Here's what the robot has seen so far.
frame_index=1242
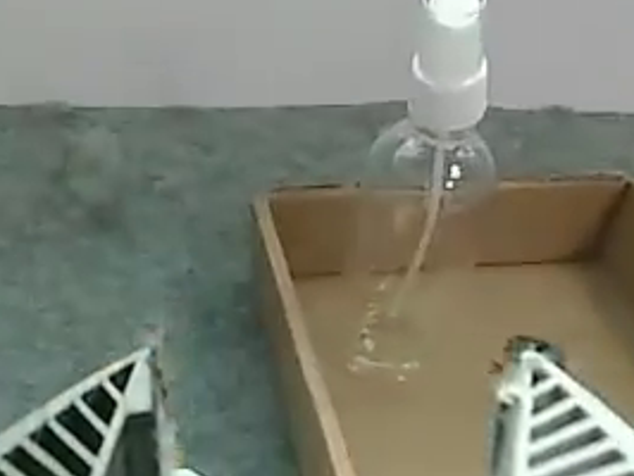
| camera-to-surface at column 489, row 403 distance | 0.381 m |
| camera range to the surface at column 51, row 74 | 0.489 m |
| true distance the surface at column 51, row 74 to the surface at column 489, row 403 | 0.250 m |
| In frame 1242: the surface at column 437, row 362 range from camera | 0.393 m |
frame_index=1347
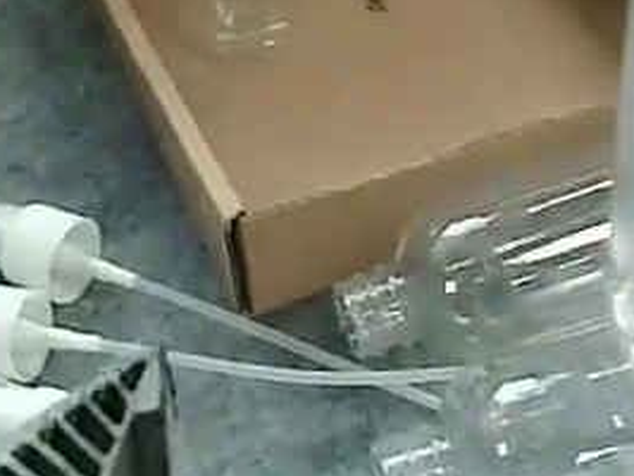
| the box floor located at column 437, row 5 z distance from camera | 0.342 m |
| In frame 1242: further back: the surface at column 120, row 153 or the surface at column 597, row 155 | the surface at column 597, row 155 |
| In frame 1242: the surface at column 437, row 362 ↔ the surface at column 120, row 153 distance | 0.151 m |
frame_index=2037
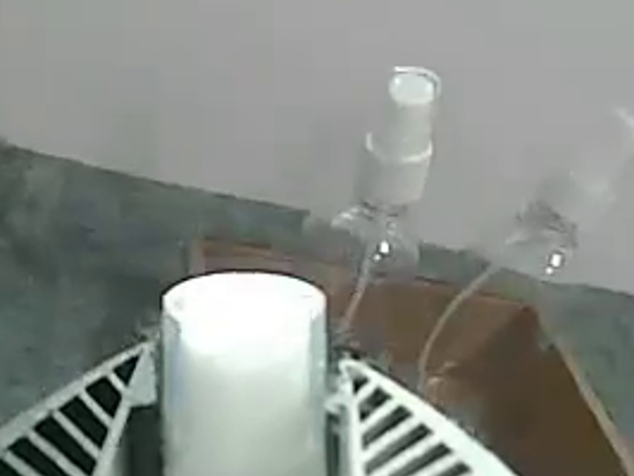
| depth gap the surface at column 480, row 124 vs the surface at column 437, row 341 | 0.085 m |
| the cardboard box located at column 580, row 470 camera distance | 0.405 m |
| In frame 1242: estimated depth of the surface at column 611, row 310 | 0.426 m |
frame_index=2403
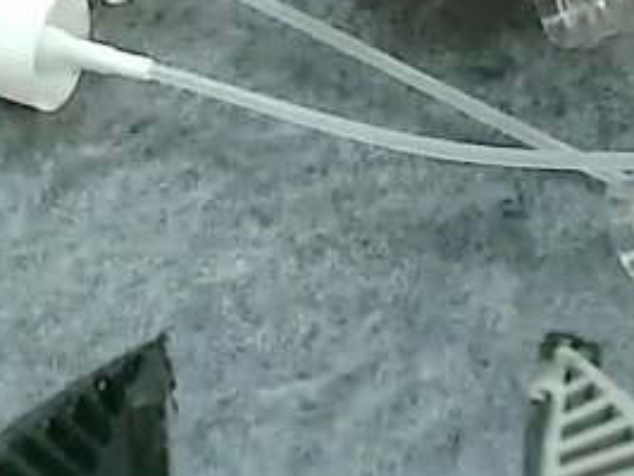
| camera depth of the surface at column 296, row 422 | 0.183 m |
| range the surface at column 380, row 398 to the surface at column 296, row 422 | 0.015 m |
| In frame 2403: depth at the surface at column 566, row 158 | 0.193 m |
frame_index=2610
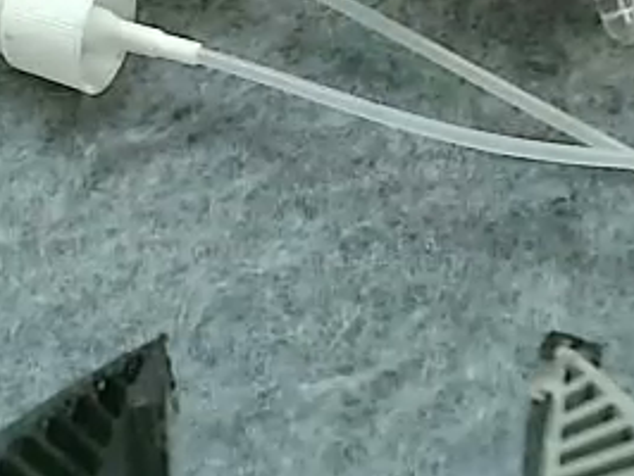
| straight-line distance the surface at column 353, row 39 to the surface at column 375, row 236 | 0.038 m |
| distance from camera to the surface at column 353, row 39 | 0.200 m |
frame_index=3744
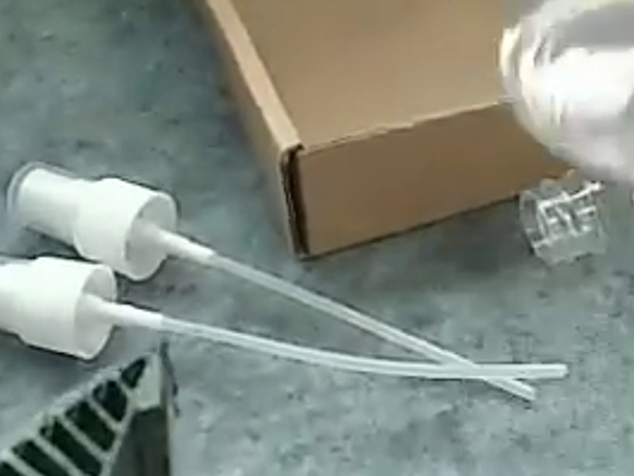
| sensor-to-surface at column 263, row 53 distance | 0.316 m |
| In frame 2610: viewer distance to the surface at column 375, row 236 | 0.189 m |
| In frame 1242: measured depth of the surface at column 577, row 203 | 0.426 m |
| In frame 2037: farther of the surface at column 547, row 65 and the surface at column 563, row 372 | the surface at column 547, row 65 |
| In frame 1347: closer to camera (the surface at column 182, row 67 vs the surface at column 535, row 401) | the surface at column 535, row 401 |
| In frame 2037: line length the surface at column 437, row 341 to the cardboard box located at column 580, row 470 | 0.071 m |
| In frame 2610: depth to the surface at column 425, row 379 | 0.182 m |
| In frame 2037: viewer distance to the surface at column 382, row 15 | 0.486 m |
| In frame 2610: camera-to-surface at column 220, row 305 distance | 0.186 m |
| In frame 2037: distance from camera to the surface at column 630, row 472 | 0.383 m |
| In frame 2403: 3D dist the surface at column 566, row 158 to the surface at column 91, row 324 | 0.088 m |
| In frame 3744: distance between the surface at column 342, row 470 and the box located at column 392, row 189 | 0.066 m |
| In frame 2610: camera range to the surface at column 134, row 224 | 0.190 m |
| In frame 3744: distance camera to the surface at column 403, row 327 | 0.259 m |
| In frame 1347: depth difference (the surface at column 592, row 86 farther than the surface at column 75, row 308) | 0.045 m |
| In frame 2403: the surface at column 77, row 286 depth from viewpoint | 0.190 m |
